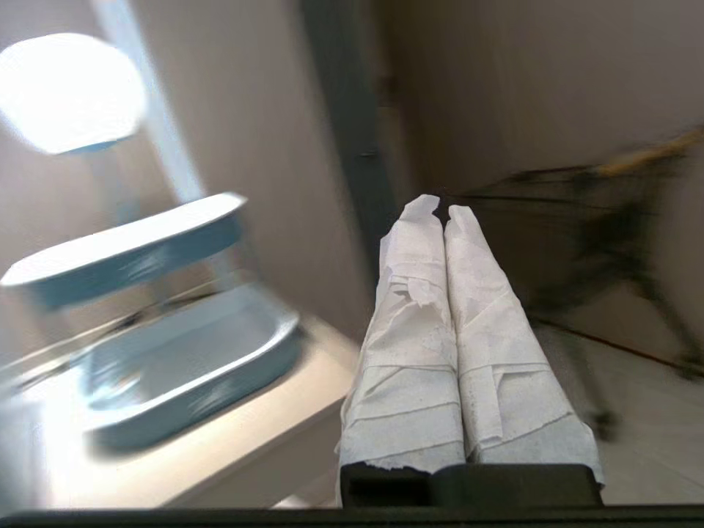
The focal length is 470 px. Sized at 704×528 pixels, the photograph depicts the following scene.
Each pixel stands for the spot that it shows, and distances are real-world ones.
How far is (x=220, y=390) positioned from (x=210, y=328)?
0.30 meters

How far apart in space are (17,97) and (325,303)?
0.85m

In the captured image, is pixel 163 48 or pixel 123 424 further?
pixel 163 48

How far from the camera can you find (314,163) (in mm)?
1341

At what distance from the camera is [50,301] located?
0.72 meters

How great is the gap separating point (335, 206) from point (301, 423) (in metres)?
0.84

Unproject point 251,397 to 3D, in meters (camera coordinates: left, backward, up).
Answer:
(0.151, -0.733, -0.201)

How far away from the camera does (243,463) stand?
615mm

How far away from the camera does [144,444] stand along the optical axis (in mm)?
689

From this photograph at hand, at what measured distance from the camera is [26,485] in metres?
0.62

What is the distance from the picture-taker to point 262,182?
1.28 m

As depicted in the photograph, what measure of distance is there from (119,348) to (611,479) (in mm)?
1390

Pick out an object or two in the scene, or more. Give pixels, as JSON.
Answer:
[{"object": "wire cart", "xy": [611, 219]}]

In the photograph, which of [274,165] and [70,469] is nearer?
[70,469]

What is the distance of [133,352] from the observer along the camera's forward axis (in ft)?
3.18

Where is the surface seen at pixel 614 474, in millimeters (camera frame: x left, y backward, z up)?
(-808, -1376, -651)

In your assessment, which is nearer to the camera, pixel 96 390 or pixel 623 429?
pixel 96 390

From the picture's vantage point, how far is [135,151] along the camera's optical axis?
1.10 metres
